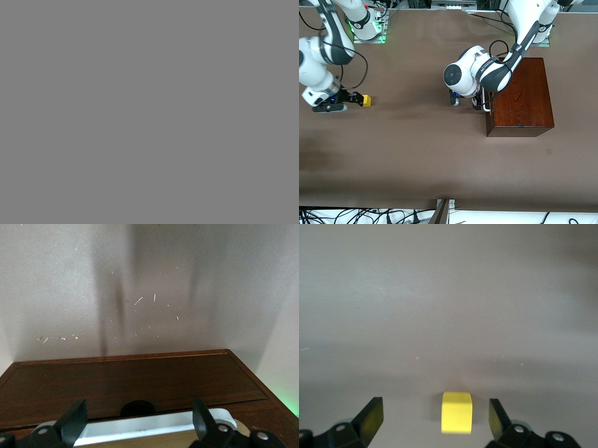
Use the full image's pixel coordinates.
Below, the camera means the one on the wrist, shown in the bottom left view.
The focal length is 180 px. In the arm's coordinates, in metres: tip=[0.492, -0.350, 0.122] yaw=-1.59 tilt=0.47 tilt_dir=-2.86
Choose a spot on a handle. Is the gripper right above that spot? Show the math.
Handle: pixel (154, 427)
Spot straight below the gripper: (139, 406)
Error right in the picture ≈ 0.010 m
Error up in the picture ≈ -0.001 m
Picture right, in the arm's axes = (cos(yaw), sin(yaw)) = (cos(-1.59), sin(-1.59)) = (-0.019, -1.000)
Picture up, in the arm's axes = (-sin(yaw), cos(yaw)) = (1.000, -0.019)
Move = error right × picture right + error up × picture up = 0.010 × (-0.019, -1.000) + (-0.001) × (1.000, -0.019) = (-0.001, -0.010) m
Target = tip + move = (0.492, -0.350) + (-0.001, -0.010) = (0.491, -0.360) m
Distance to move = √((-0.001)² + (-0.010)²) = 0.010 m
Lined up (within 0.02 m)? 0.010 < 0.02, so yes
